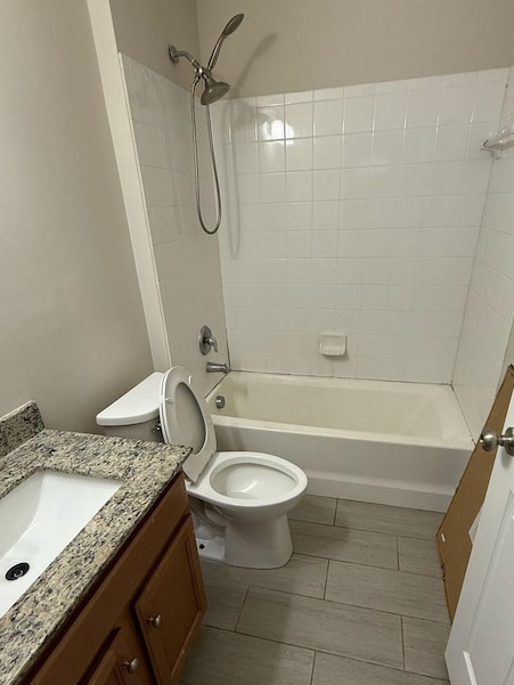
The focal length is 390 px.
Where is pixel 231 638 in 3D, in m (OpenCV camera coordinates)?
(-0.09, 1.07, 1.27)

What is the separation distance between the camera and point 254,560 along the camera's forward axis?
1.55 meters

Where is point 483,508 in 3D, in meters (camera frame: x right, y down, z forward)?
(0.58, 0.43, 0.94)

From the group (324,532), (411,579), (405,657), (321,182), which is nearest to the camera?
(405,657)

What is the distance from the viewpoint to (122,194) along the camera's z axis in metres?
1.68

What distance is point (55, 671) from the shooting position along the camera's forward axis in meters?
0.62

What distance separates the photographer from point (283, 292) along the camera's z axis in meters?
2.40

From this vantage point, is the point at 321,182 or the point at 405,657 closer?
the point at 405,657

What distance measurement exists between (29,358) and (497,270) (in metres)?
1.81

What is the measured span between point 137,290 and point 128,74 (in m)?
0.76

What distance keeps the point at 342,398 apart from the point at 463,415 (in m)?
0.67

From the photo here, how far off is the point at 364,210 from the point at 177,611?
1.99 metres

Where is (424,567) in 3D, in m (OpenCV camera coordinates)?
(0.70, 0.94, 1.50)

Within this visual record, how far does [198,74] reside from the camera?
1962 mm

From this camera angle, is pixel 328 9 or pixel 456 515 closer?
pixel 456 515

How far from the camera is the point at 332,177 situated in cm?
217

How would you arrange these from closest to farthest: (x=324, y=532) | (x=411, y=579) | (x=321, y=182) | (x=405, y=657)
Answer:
(x=405, y=657) < (x=411, y=579) < (x=324, y=532) < (x=321, y=182)

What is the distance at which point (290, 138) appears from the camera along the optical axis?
218 centimetres

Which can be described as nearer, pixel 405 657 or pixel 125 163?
pixel 405 657

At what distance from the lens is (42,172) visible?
51.6 inches

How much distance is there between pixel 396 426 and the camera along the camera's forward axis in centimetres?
225

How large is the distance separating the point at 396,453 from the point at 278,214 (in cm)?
141

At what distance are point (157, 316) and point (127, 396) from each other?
0.44m
